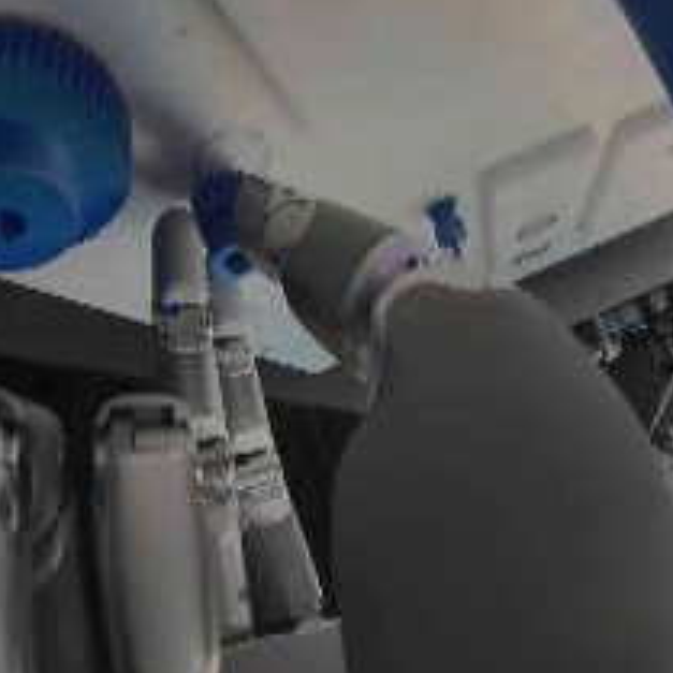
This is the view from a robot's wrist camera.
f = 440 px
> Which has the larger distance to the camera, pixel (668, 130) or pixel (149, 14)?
pixel (668, 130)
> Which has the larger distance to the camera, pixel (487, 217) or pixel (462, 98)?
pixel (487, 217)
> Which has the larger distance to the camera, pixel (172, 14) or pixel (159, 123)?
pixel (159, 123)
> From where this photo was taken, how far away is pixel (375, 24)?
0.092 meters
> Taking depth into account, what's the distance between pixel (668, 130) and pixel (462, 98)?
0.123 meters
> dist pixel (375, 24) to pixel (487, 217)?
0.132 meters
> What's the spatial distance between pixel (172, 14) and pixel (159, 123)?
0.029 meters
